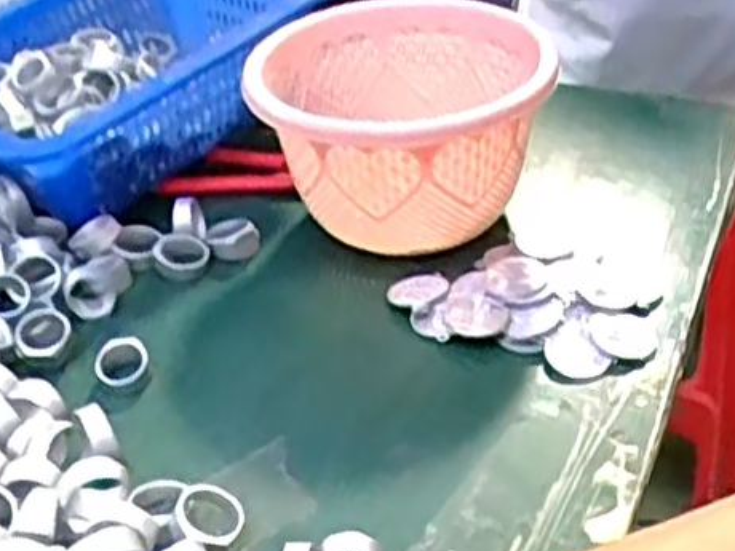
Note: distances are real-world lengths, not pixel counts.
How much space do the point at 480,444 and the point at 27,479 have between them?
0.17 m

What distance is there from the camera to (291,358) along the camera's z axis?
1.556 ft

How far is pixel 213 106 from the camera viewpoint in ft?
1.87

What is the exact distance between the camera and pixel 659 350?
0.46 metres

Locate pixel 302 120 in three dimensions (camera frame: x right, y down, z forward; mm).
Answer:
(-28, -67, 464)

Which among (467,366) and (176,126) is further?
(176,126)

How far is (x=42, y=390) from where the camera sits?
1.420 feet

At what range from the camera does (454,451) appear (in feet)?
1.37

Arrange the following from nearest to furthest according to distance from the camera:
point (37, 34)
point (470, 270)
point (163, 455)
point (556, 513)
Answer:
point (556, 513)
point (163, 455)
point (470, 270)
point (37, 34)

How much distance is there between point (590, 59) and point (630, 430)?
67.2 cm

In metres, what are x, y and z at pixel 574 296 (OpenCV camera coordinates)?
(0.094, 0.009, 0.472)

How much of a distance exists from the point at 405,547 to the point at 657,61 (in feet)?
2.98

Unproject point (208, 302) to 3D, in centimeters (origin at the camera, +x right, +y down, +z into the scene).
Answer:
(-7.6, 1.3, 51.0)

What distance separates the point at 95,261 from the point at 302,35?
153mm

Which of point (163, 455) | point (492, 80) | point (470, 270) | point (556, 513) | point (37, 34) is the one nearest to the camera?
point (556, 513)

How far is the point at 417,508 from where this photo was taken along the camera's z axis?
393mm

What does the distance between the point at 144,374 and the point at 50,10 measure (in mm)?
270

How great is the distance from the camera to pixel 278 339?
486 millimetres

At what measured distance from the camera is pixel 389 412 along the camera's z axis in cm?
44.1

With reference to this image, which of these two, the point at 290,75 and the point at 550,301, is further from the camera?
the point at 290,75

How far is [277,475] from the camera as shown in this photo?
41.4 centimetres

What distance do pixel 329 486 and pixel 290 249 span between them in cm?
16.2

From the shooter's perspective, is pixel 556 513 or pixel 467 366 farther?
pixel 467 366
